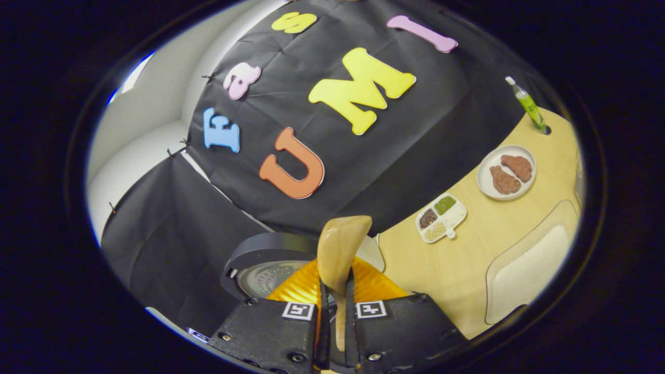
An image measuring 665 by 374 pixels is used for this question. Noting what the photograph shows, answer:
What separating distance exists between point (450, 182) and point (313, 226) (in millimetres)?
677

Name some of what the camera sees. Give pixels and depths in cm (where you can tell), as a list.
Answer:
- green bottle (529,106)
- divided dish (441,216): 44.9 cm
- lid (260,270)
- spoon (341,249): 9.7 cm

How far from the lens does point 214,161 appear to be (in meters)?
0.804

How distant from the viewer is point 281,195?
0.794 m

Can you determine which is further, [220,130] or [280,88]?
[220,130]

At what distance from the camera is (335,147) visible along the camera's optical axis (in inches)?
25.05

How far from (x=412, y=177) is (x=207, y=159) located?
3.761 feet

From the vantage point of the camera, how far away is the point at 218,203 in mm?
754

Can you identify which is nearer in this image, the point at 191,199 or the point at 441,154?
the point at 441,154

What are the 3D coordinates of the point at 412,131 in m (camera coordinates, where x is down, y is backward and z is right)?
(-0.247, -0.527, 0.289)

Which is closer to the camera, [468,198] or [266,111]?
[468,198]

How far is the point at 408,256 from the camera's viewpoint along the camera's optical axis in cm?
45.2

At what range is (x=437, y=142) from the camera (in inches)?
20.07

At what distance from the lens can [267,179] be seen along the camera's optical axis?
0.778 metres

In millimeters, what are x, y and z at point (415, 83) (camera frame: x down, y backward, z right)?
(-443, -431, 299)

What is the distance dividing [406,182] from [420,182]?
0.059 m

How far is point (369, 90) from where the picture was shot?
0.505 meters

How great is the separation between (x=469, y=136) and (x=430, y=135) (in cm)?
17.7
